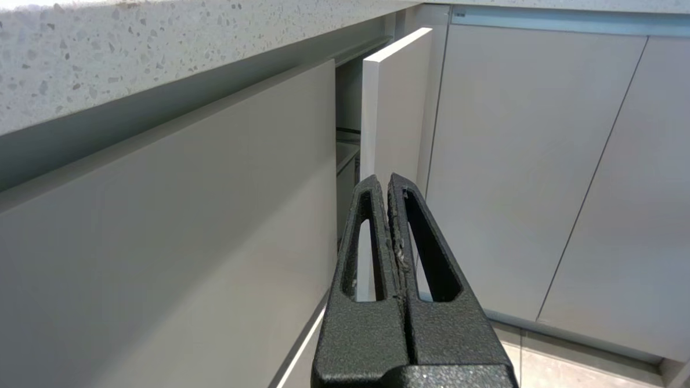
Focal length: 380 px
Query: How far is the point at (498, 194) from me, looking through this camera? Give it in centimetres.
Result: Maybe 82.5 cm.
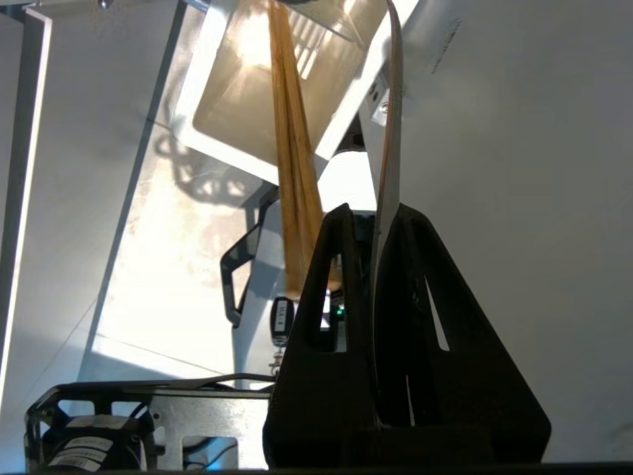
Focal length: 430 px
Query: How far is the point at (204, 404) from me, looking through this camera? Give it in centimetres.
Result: Maybe 42.7 cm.
